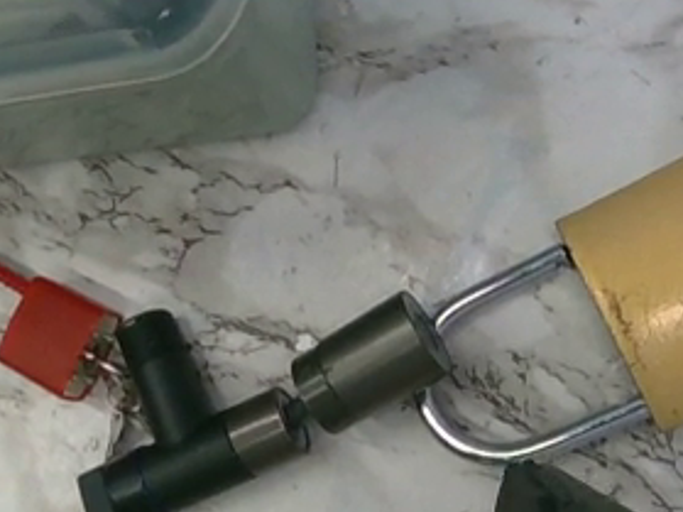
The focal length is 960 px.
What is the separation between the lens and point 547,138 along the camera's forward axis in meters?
0.300

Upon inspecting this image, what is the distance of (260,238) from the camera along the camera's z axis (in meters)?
0.320

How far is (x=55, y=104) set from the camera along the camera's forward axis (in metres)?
0.254

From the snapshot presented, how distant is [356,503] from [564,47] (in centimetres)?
15.3

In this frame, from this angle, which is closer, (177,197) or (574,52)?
(574,52)

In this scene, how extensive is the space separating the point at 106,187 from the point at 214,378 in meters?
0.079

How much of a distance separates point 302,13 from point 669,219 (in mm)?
120

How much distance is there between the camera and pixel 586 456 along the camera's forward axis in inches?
11.19

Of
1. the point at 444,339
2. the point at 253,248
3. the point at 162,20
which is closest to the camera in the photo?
the point at 162,20

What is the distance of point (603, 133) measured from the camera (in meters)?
0.296

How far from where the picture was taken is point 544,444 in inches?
11.19

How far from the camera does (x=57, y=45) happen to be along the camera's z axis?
212 millimetres

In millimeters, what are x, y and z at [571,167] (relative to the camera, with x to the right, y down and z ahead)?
(68, -26, 297)

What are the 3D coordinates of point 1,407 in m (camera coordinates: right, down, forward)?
(-0.124, 0.055, 0.337)

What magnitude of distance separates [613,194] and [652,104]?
3.3 cm

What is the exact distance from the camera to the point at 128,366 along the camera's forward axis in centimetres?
30.9

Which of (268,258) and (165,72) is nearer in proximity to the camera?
(165,72)

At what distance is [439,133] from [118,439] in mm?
147

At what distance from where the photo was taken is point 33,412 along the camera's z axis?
333 millimetres

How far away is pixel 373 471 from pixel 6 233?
160 millimetres

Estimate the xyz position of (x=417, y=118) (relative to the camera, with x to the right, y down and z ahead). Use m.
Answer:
(0.023, -0.042, 0.312)

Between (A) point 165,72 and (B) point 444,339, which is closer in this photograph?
(A) point 165,72

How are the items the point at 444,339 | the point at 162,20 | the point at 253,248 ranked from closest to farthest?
the point at 162,20 < the point at 444,339 < the point at 253,248
